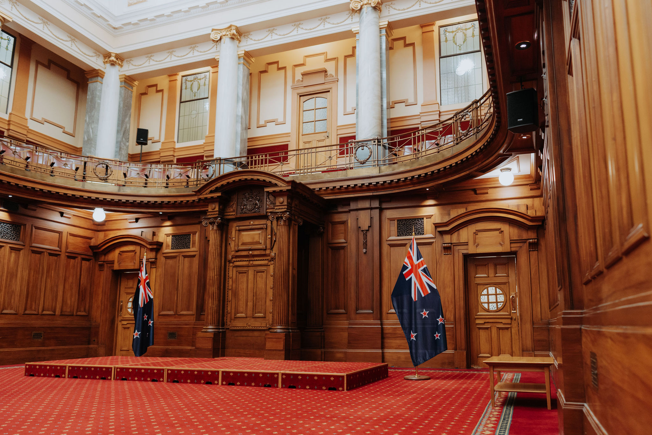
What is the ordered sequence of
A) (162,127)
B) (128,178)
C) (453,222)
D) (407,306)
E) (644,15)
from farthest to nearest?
(162,127)
(128,178)
(453,222)
(407,306)
(644,15)

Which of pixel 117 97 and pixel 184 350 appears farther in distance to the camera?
pixel 117 97

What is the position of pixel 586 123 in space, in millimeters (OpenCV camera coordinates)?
(1303, -468, 2555)

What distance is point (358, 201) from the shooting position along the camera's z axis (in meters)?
10.5

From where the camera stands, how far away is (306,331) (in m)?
10.3

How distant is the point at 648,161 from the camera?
4.48 feet

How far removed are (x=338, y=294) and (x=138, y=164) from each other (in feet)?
21.9

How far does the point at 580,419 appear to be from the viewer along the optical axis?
3.00 meters

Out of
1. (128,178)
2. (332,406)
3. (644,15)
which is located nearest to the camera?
(644,15)

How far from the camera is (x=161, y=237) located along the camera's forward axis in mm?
12273

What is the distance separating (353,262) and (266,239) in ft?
5.89

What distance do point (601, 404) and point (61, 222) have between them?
40.4 ft

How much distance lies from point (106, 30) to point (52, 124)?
3132 millimetres

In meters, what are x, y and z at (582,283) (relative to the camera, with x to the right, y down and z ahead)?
(1.57, 0.40, 3.12)

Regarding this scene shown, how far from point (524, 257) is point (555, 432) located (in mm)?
5585

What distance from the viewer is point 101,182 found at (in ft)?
38.8

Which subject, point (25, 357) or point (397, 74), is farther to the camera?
point (397, 74)

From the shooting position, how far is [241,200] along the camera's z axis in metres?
10.5

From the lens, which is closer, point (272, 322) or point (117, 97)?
point (272, 322)

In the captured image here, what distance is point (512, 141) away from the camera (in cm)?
721

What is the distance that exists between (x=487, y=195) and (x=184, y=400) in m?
6.52

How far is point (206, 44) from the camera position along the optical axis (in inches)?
567

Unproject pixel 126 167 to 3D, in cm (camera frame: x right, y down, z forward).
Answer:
(-491, -123, 1262)
